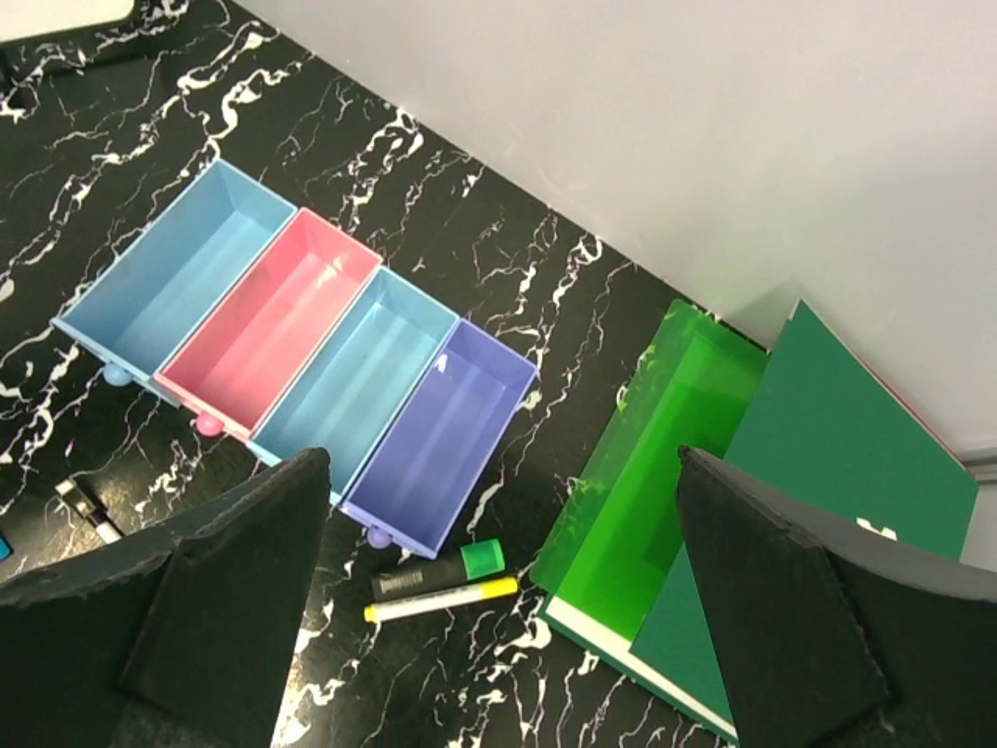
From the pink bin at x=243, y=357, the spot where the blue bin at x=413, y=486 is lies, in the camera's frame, 5 inches to the right, 4 inches down and 0 inches forward.
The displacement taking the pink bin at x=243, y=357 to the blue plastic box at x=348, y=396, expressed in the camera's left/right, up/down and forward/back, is 3 inches to the right, 1 inch down and 1 inch forward.
